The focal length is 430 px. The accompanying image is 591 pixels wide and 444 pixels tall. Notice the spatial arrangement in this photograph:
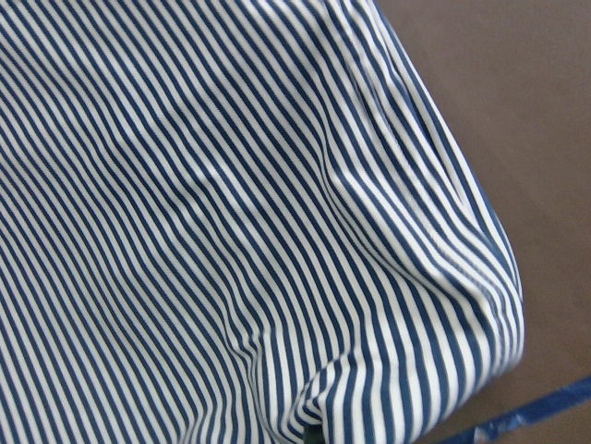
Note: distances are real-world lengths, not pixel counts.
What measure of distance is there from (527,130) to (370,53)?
0.296ft

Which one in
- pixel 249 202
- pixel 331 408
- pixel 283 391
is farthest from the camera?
pixel 249 202

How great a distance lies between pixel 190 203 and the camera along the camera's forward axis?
24.6cm

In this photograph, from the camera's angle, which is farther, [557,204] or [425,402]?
[557,204]

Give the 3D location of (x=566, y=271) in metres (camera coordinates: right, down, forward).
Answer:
(0.137, 0.026, 0.216)

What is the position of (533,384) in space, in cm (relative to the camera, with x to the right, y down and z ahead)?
(12.2, 8.4, 21.9)

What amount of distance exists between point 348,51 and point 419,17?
0.042 meters

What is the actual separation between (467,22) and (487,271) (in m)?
0.130

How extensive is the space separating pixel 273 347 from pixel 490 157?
15.0 cm

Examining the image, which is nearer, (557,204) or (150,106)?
(557,204)

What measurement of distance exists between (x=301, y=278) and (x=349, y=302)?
30mm

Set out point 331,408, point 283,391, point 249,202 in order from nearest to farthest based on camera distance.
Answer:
point 331,408 < point 283,391 < point 249,202

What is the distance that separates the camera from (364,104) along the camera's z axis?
22.4cm

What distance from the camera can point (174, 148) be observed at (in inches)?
9.86

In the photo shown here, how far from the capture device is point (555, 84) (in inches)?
8.55

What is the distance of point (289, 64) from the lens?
0.783ft

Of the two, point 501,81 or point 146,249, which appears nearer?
point 501,81

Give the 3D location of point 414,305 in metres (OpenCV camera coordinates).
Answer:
(0.054, 0.039, 0.196)

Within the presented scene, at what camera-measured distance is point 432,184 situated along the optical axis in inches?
8.32

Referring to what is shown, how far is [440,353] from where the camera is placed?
180 mm

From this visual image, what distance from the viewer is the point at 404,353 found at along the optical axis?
0.183 metres

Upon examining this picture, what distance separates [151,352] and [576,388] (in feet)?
0.761

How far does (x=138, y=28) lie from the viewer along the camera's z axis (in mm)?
259
